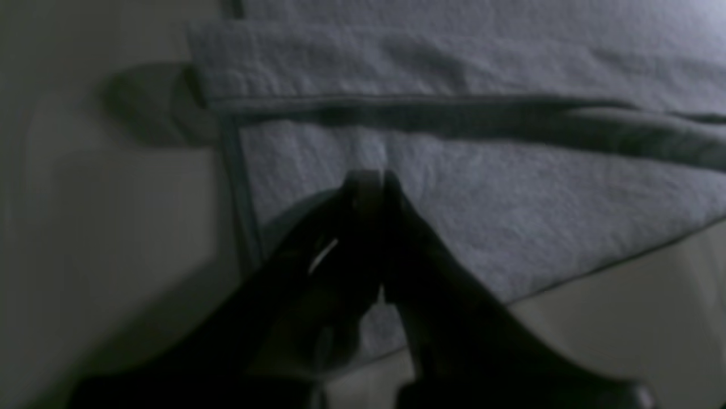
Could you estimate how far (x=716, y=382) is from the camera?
0.155 m

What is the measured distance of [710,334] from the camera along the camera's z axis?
0.161 meters

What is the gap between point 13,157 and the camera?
0.104 metres
